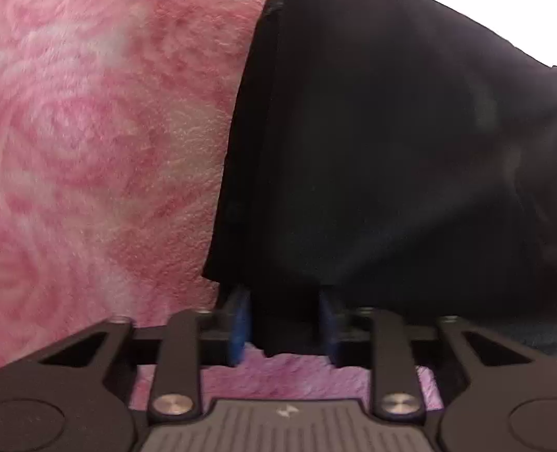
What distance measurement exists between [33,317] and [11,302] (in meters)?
0.01

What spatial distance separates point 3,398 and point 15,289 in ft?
0.31

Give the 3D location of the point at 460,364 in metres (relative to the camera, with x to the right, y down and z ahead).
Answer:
(0.038, 0.030, 0.073)

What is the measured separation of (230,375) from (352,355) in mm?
79

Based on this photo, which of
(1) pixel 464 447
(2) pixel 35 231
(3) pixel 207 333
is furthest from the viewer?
(2) pixel 35 231

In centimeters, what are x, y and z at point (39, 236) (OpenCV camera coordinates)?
(-9.9, 0.5, 14.1)

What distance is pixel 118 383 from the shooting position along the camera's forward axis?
7.5 centimetres

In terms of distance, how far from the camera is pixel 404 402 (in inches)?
2.45

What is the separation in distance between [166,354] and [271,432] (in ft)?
0.11

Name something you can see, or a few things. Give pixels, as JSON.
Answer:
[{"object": "black garment", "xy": [420, 159]}, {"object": "pink rose-patterned blanket", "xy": [36, 118]}]

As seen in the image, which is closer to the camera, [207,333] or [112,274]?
[207,333]

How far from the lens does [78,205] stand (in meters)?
0.15

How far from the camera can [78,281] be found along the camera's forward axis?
14.2 cm

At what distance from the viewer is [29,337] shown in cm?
12.8

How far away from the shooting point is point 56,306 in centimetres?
13.6

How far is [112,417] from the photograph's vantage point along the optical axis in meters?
0.06

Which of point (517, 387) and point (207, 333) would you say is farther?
point (207, 333)

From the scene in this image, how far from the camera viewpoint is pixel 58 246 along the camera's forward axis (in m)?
0.14
